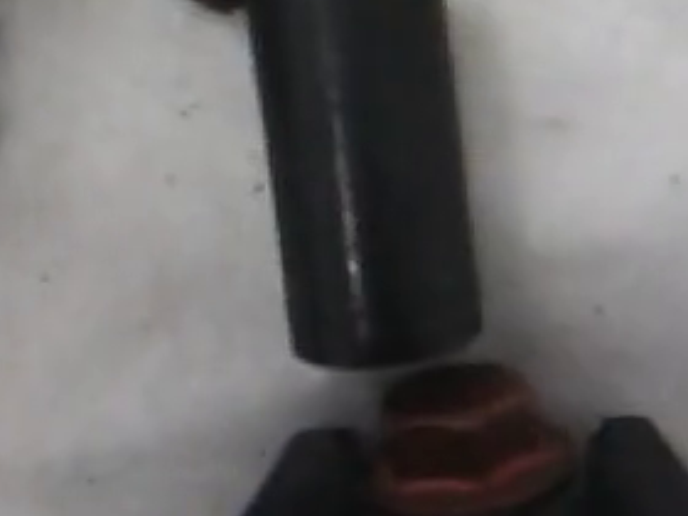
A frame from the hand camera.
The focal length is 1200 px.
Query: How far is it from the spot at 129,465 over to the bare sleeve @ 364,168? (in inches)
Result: ~1.9 inches.
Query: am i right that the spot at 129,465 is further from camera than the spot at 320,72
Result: Yep.
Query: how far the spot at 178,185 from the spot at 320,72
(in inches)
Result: ~1.1 inches.
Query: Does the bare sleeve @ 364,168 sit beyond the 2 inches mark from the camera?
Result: Yep.
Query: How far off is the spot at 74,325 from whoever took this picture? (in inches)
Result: ~5.2 inches.
